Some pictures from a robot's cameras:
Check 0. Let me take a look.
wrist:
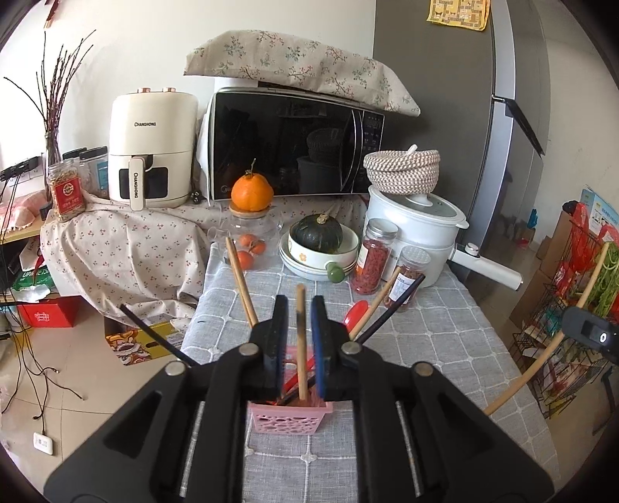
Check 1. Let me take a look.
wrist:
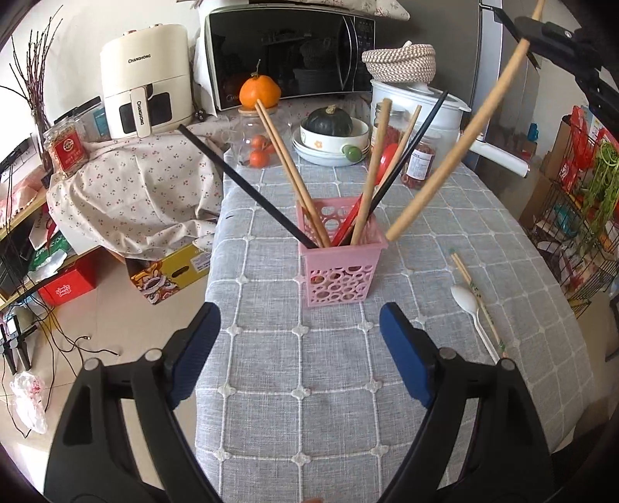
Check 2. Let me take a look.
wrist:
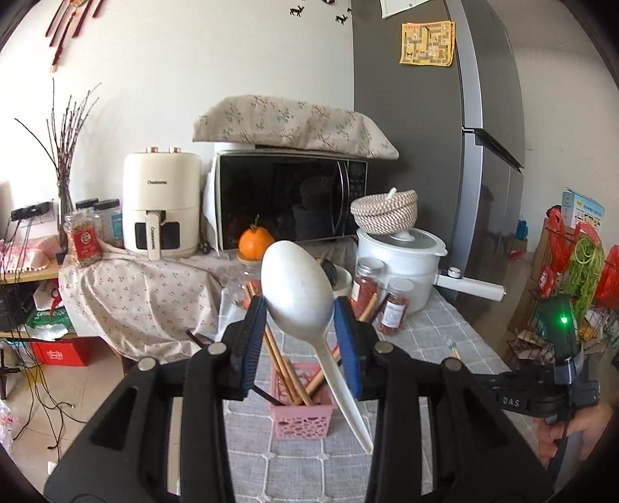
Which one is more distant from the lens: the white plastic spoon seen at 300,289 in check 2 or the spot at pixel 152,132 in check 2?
the spot at pixel 152,132 in check 2
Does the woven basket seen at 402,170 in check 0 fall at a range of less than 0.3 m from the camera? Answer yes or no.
no
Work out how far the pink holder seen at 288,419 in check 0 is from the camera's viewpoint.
0.186 m
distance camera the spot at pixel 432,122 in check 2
0.617 m
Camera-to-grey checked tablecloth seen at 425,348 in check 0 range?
0.342 m
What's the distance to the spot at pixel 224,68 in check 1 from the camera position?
0.389 m
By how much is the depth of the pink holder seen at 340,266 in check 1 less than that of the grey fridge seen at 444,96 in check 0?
0.303 m
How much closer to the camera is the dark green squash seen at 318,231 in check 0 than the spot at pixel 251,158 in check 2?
0.071 m
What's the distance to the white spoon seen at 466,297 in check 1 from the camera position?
0.244 m
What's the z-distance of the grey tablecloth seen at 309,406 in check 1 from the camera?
0.187 m
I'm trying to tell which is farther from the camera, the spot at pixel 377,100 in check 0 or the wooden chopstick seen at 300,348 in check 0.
the spot at pixel 377,100 in check 0
